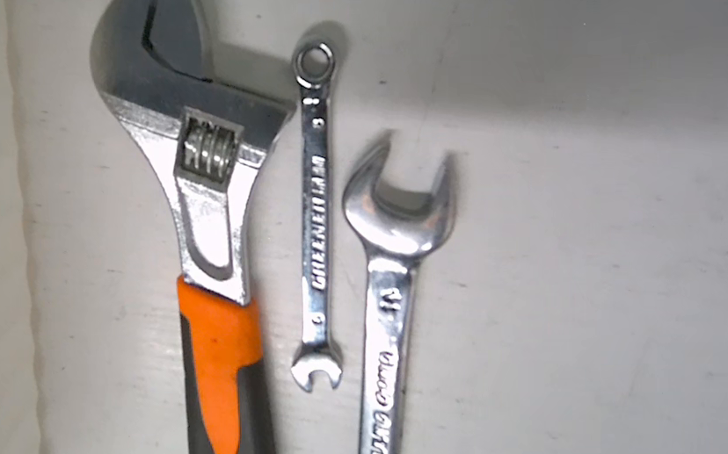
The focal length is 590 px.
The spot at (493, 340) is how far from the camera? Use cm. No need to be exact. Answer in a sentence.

Measured from the camera, the spot at (493, 340) is 18 centimeters away.

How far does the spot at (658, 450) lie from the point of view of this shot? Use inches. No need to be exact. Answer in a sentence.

The range from the camera to the spot at (658, 450) is 8 inches.

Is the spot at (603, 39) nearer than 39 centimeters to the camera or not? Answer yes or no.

yes

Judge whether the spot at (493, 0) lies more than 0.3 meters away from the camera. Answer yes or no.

no

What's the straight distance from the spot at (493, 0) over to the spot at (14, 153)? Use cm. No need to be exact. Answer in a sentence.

The direct distance between the spot at (493, 0) and the spot at (14, 153) works out to 14 centimeters.

